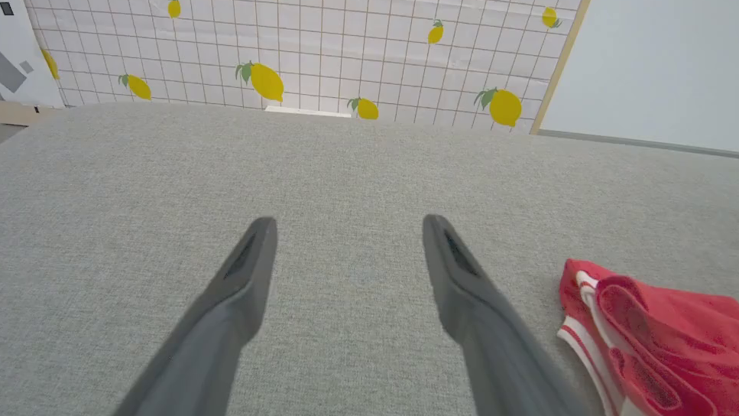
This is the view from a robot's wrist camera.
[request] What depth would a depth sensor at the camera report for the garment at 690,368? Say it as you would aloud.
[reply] seventeen centimetres
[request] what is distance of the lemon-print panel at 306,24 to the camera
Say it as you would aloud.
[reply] eighty centimetres
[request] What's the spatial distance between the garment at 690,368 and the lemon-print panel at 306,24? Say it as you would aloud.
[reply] eighty-four centimetres
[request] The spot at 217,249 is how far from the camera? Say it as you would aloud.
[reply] twenty-four centimetres
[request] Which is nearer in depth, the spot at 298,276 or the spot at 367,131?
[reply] the spot at 298,276
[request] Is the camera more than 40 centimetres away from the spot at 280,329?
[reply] no
